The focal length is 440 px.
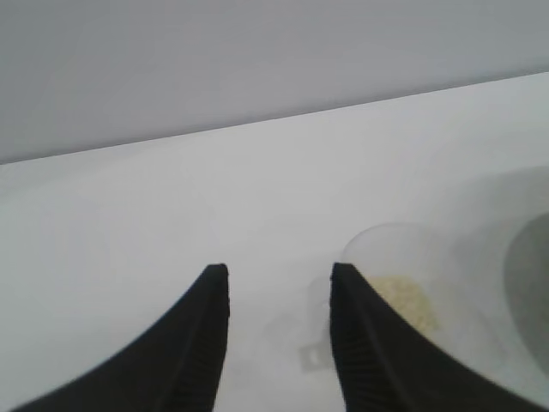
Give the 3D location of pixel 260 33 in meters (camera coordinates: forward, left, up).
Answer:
(0.431, 0.019, 0.157)

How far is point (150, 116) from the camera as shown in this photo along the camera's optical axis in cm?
46.1

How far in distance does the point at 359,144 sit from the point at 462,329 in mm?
216

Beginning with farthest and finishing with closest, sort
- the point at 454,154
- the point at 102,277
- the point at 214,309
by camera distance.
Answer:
the point at 454,154, the point at 102,277, the point at 214,309

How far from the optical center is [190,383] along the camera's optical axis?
0.247 feet

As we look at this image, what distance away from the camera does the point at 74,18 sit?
381 mm

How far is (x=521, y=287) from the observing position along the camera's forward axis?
0.303m

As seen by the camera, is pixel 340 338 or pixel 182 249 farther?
pixel 182 249

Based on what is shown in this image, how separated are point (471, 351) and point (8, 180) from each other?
429mm

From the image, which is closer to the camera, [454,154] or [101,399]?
[101,399]

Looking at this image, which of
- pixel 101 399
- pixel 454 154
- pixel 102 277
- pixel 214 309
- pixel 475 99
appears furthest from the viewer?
pixel 475 99

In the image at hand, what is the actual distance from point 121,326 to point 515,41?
0.508 metres

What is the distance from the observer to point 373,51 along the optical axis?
1.571 ft

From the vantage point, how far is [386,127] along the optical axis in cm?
46.7

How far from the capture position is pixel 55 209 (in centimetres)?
39.6

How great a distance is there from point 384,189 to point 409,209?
0.103 ft

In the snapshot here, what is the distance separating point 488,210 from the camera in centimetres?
36.3

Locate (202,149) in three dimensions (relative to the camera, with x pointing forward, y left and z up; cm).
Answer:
(45.5, 7.9, 4.6)

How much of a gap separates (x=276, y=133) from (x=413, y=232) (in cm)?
18.8

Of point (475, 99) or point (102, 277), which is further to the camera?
point (475, 99)

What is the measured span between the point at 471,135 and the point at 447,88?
107mm

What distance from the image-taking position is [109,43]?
1.316ft

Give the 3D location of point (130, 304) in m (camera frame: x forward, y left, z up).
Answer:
(0.312, 0.104, -0.077)
